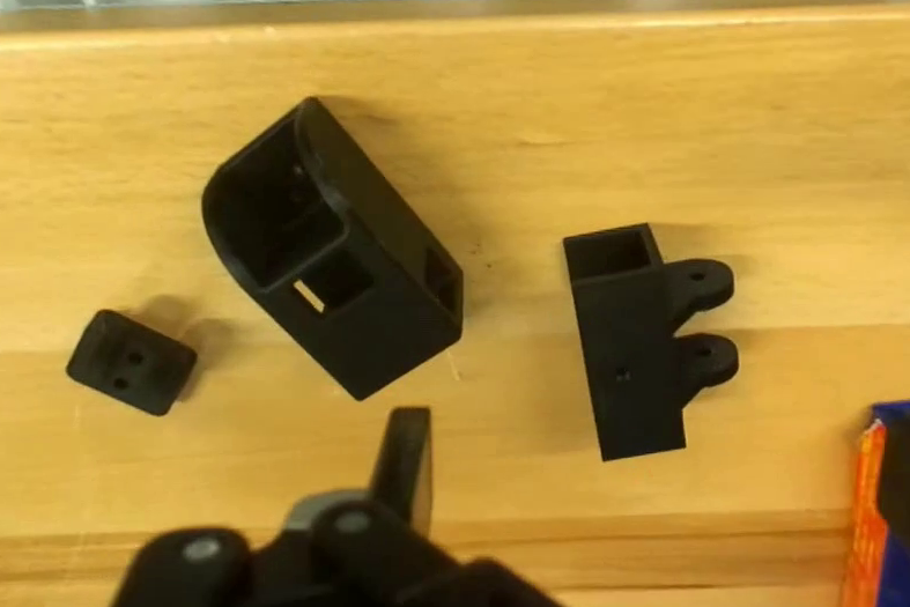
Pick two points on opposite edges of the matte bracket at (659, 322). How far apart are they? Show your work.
Physical span ≈ 8.3 cm
Edges: (642, 224), (681, 448)
Span in pixels = √((681 − 642)² + (448 − 224)²) = 227 px
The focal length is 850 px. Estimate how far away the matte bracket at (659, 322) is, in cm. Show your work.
Distance = focal length × physical span ÷ span in pixels = 850 × 8.3 ÷ 227 = 31.1 cm
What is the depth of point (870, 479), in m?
0.359
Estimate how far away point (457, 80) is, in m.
0.272
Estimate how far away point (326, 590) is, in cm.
11.0
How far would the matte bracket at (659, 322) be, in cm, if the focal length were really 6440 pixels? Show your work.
Distance = focal length × physical span ÷ span in pixels = 6440 × 8.3 ÷ 227 = 235.5 cm
